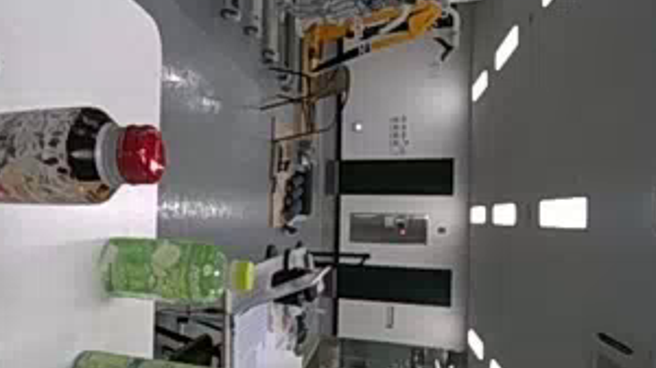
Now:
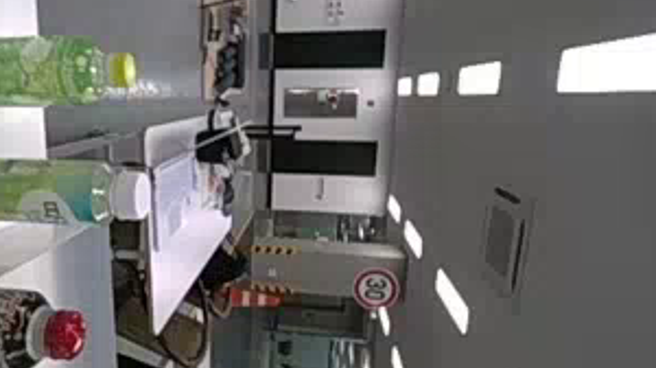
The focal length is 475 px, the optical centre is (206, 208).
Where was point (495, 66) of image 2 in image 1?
[580, 201]
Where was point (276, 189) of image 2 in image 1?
[343, 316]
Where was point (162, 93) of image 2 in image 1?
[232, 219]
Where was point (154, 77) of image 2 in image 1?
[224, 205]
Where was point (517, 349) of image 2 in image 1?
out of view
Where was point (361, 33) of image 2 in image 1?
[428, 162]
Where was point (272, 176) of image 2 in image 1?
[338, 302]
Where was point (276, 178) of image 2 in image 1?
[343, 304]
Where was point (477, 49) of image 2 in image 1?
[558, 183]
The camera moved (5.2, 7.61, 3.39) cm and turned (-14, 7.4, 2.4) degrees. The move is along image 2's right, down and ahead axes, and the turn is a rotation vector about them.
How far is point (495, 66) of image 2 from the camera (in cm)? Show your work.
Same point in image 1: (580, 201)
Lens distortion: small
With the camera's turn undone = (580, 201) rotated by (14, -7.4, -2.4) degrees = (497, 74)
Disparity in y = 74 - 66 = 8 px, too small to triangulate
Estimated depth ≈ 427.0 cm
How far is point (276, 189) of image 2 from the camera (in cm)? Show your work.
Same point in image 1: (343, 316)
Lens distortion: small
With the camera's turn undone = (343, 316) rotated by (14, -7.4, -2.4) degrees = (278, 192)
Disparity in y = 192 - 189 = 3 px, too small to triangulate
Estimated depth ≈ 944.6 cm
